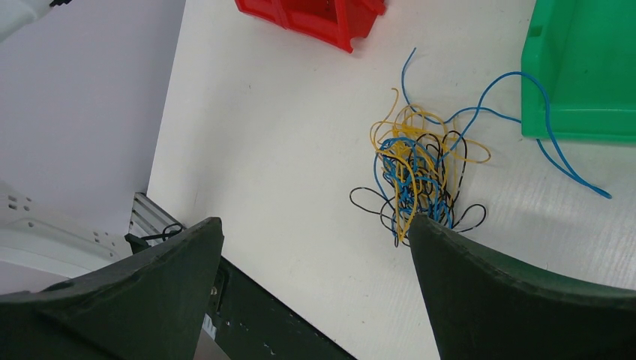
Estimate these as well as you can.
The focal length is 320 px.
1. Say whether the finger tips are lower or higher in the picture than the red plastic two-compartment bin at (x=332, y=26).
In the picture, the finger tips appear lower than the red plastic two-compartment bin at (x=332, y=26).
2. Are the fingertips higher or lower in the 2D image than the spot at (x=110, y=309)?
The fingertips are higher in the 2D image.
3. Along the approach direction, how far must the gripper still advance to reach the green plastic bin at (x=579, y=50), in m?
I'd say 0.153 meters.
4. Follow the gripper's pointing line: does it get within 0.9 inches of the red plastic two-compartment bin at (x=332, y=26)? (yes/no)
no
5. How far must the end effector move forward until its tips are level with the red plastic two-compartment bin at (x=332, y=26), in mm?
274 millimeters along the approach axis.
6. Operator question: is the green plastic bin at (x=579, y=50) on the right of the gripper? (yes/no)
yes
